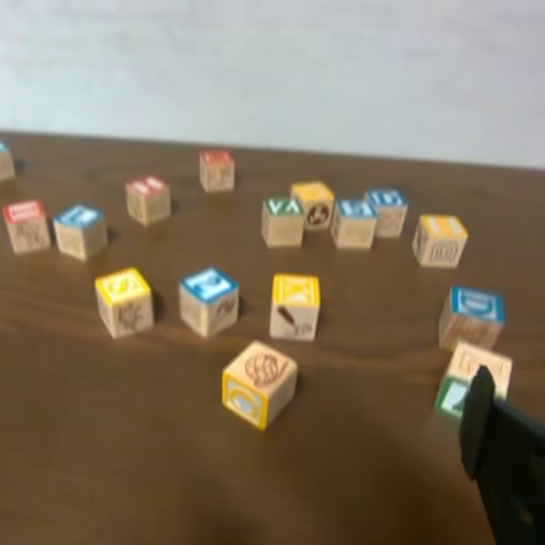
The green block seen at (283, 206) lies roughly thirty-four centimetres from the fingertips.
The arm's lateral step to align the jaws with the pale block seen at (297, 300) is five centimetres right.
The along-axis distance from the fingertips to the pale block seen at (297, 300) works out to twenty-one centimetres.
